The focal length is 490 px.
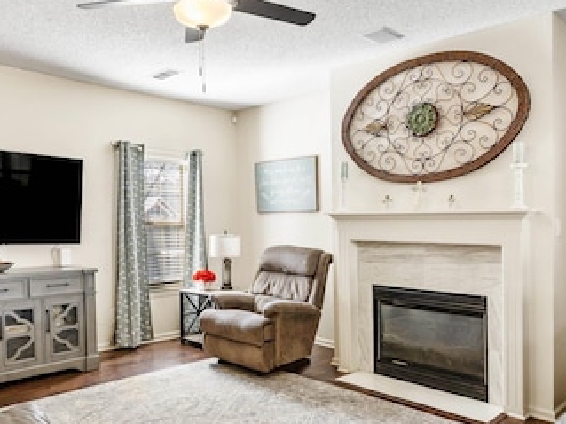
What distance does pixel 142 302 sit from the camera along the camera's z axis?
201 inches

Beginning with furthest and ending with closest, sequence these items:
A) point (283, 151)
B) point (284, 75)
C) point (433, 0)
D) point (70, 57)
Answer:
point (283, 151) → point (284, 75) → point (70, 57) → point (433, 0)

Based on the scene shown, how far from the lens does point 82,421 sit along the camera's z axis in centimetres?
310

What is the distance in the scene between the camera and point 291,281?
4.83m

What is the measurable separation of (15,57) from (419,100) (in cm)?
340

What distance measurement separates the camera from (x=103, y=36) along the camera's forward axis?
3.56m

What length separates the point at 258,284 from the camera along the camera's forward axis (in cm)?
505

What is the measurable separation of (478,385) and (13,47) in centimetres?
440

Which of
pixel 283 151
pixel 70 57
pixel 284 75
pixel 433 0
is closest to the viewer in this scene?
pixel 433 0

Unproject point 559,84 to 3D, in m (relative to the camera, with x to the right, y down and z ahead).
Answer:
(1.90, -0.88, 3.64)

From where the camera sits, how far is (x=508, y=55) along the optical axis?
3710 millimetres

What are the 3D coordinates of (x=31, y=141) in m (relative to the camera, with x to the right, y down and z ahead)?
(-2.38, -0.66, 4.37)

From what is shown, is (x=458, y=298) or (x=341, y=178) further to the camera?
(x=341, y=178)

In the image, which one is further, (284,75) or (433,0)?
(284,75)

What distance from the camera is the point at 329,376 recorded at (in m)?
4.17

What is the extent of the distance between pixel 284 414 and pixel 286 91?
338 centimetres

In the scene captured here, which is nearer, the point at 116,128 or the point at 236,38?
the point at 236,38

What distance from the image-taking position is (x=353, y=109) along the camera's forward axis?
4.47 m

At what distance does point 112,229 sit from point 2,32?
218cm

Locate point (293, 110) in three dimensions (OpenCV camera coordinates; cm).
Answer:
(9, -114, 564)

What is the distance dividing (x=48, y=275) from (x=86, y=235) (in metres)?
0.79

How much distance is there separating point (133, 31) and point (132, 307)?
2.80m

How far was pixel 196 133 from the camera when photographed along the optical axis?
19.1 ft
